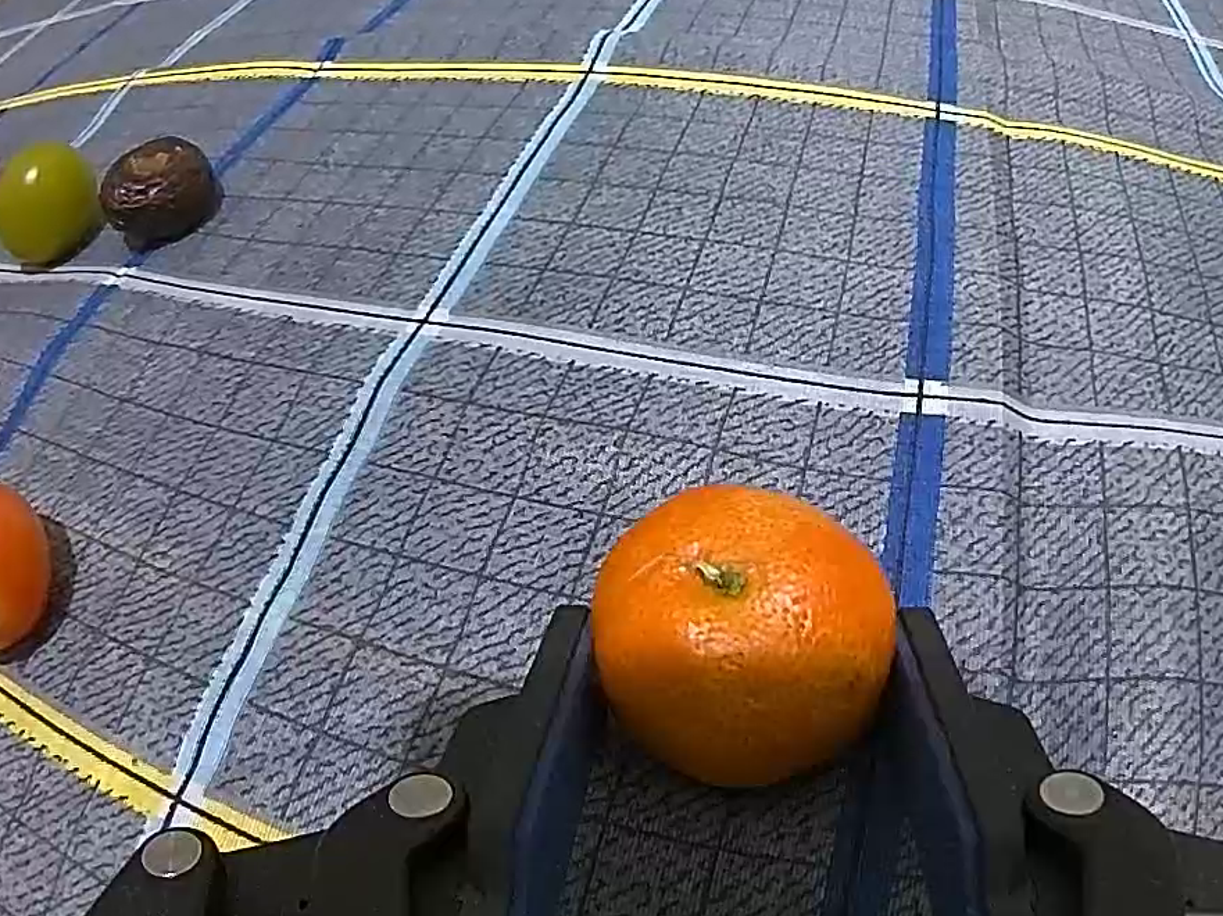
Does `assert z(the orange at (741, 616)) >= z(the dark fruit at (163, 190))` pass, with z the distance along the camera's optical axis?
no

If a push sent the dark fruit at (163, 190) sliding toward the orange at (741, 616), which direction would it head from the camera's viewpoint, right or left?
right

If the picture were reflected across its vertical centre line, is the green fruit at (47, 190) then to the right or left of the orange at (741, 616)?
right

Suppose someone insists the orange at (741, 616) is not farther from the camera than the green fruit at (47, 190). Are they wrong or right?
right

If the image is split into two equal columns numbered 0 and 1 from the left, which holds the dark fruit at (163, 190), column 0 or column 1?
column 0

